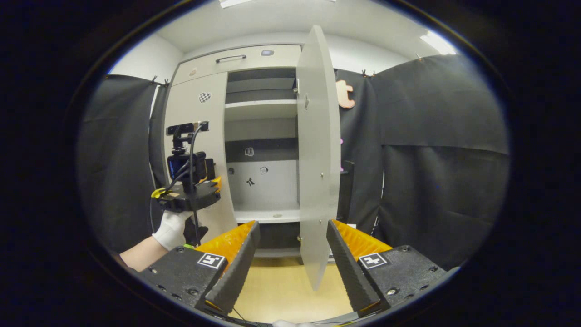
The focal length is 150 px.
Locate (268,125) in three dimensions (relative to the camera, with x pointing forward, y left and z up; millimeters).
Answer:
(408, 70, 139)

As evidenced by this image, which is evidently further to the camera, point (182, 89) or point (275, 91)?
point (275, 91)

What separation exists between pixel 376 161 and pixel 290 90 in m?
0.40

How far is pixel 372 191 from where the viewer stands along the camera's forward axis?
1.554ft

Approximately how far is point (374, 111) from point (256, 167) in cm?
47.0

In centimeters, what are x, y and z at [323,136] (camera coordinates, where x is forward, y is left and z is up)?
(13.0, -3.0, 3.2)

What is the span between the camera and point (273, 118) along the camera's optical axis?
0.40 m

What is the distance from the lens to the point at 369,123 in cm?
43.3

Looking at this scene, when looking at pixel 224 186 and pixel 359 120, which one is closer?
pixel 224 186

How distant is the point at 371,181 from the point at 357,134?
197 mm

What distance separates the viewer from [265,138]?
41.4 cm

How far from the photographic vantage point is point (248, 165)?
41.9 cm

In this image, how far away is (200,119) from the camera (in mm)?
168

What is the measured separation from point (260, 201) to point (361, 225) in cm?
41.7

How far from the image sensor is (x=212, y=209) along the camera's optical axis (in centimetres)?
19.7

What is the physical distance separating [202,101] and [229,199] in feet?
0.56

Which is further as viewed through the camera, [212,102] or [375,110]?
[375,110]

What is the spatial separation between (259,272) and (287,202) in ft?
0.95

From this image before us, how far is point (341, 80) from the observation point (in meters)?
0.41

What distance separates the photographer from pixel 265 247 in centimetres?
37.6

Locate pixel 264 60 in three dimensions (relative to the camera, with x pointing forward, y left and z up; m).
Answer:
(0.183, 0.047, 0.208)
